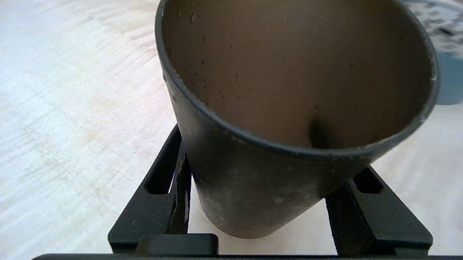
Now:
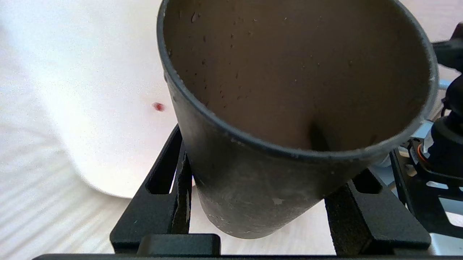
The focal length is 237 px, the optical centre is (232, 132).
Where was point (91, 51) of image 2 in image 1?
out of view
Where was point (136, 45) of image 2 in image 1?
out of view
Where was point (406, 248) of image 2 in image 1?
on the gripper
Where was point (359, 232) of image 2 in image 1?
on the gripper
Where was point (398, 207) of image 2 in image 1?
on the gripper
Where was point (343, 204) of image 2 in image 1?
on the gripper
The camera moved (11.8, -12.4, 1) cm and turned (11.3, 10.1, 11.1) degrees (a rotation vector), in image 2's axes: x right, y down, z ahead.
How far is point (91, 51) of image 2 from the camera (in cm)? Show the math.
In image 1: out of view, so can't triangulate
Depth by eye ≈ 16.5 cm
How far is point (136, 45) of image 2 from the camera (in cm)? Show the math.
In image 1: out of view, so can't triangulate
Depth by eye ≈ 16.6 cm
